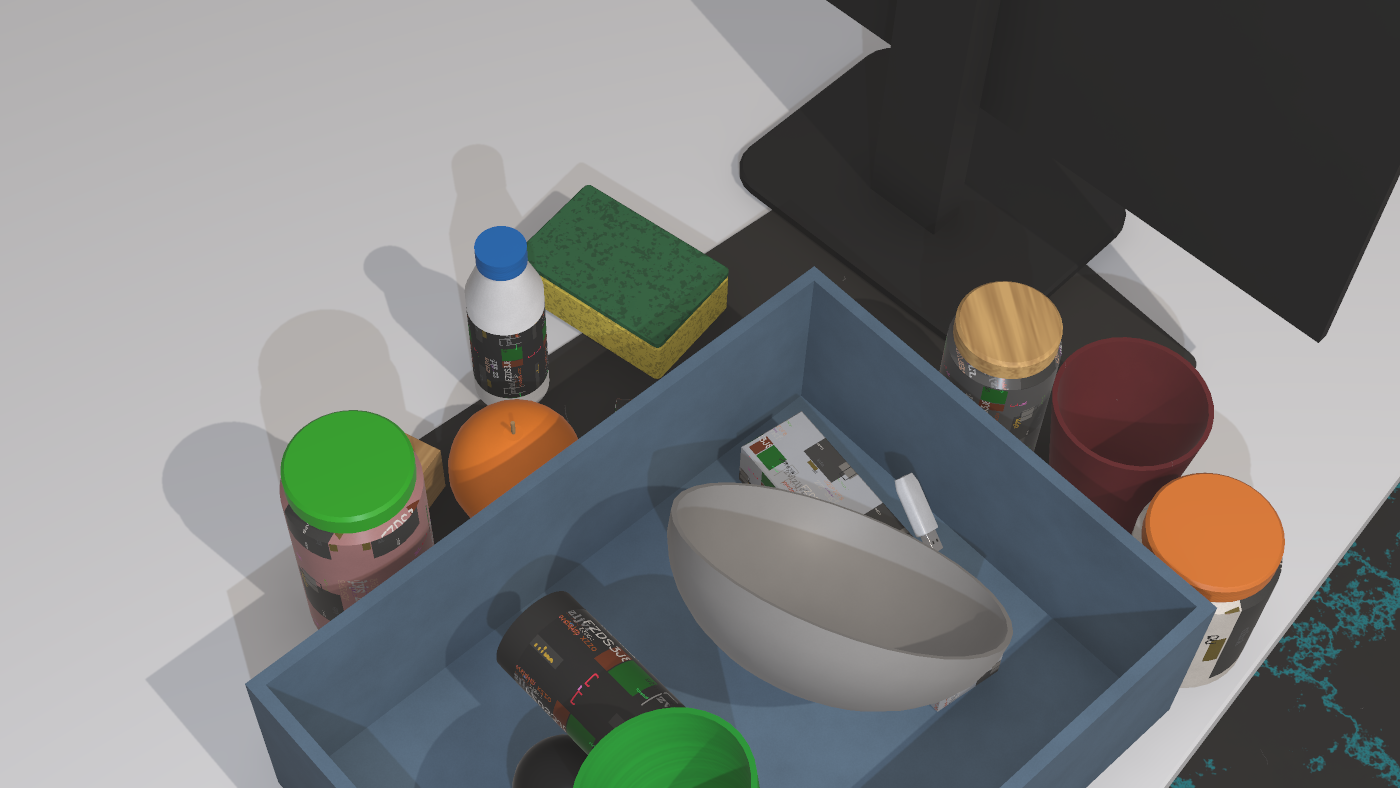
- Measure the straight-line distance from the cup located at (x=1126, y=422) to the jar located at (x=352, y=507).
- Around 1.5 feet.
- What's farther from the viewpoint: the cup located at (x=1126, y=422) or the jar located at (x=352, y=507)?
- The cup.
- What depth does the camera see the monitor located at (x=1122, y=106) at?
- The camera is 3.9 feet from the monitor located at (x=1122, y=106).
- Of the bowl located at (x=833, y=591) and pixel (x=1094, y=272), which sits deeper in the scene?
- The more distant is pixel (x=1094, y=272).
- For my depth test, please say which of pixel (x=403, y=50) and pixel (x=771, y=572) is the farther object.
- My answer is pixel (x=403, y=50).
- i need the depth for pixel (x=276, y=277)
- Approximately 4.4 feet.
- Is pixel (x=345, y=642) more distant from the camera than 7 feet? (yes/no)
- no
